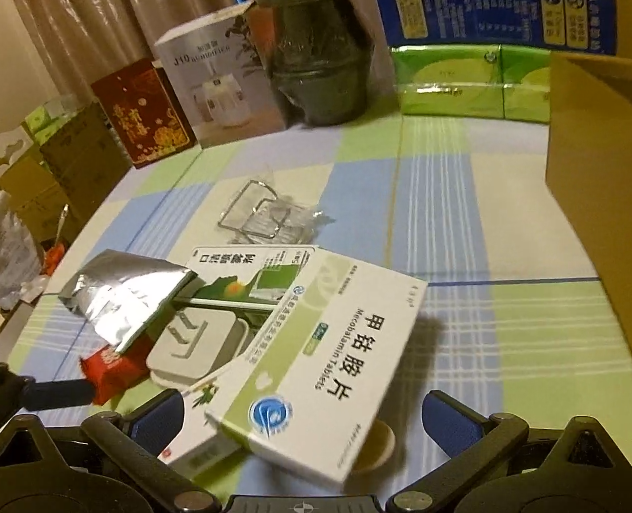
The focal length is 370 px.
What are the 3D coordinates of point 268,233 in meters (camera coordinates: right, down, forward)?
(-0.038, -0.019, 0.309)

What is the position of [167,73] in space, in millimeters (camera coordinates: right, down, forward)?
(-198, -257, 445)

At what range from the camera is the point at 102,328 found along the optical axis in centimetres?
24.3

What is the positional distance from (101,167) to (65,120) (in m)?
0.248

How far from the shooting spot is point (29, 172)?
2.879ft

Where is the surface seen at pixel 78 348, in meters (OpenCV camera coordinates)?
(-0.226, 0.081, 0.299)

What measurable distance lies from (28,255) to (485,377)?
1183 millimetres

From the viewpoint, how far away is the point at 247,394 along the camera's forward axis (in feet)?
0.533

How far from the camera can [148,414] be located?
0.095m

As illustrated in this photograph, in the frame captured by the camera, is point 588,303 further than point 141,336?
No

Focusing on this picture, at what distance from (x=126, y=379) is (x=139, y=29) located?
153.6 cm

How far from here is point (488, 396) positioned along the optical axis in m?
0.186

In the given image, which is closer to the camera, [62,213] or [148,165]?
[148,165]

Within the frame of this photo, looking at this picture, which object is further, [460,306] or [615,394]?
[460,306]

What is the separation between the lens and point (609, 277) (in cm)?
20.1

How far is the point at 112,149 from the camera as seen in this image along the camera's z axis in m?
1.218

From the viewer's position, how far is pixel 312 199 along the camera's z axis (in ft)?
1.193

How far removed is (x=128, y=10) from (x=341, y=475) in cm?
168.8

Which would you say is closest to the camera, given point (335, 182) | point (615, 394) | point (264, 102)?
point (615, 394)

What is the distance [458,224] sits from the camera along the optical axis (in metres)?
0.292

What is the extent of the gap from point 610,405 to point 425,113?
38.6 cm

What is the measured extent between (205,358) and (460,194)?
0.251 m

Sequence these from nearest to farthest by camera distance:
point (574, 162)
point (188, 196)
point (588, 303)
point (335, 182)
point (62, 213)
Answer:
point (588, 303) → point (574, 162) → point (335, 182) → point (188, 196) → point (62, 213)
